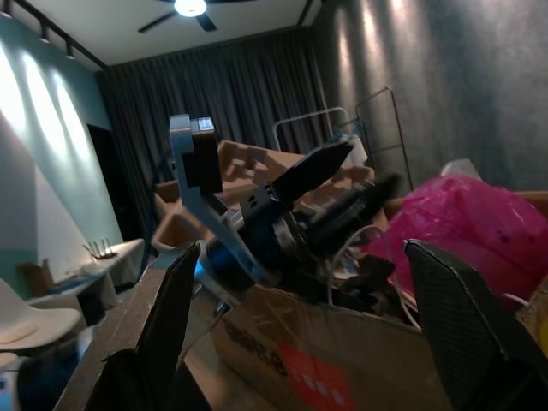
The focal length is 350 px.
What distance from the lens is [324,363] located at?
255 mm

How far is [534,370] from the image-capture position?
0.06 m

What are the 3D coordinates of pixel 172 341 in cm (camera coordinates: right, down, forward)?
(-2.4, 3.4, 8.1)

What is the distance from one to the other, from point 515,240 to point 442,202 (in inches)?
2.43

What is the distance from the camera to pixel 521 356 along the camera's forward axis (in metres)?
0.06

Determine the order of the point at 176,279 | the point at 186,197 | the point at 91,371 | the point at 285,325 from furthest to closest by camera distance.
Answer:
the point at 285,325 → the point at 186,197 → the point at 176,279 → the point at 91,371

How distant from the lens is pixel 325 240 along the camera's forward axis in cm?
23.3

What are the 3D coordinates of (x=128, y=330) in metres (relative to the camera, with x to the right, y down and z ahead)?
(-0.028, 0.026, 0.068)

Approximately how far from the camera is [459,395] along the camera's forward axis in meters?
0.08

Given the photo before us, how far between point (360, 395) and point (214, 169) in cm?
17.9

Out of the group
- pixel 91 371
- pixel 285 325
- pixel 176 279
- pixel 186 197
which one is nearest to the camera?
pixel 91 371

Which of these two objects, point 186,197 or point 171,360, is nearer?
point 171,360

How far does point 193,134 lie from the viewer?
198 mm

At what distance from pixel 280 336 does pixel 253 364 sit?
0.360 ft

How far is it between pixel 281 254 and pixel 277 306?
7.2cm

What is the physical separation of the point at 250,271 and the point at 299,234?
0.135 feet

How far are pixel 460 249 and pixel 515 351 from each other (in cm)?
24.8

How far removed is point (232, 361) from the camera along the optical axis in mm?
451

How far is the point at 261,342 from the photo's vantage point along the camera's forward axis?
1.104ft

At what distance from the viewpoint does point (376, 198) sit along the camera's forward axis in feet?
0.73

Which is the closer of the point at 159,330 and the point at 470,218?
the point at 159,330

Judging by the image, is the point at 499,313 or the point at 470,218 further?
the point at 470,218

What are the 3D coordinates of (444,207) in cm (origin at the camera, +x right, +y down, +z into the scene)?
(14.8, 0.8, 29.6)
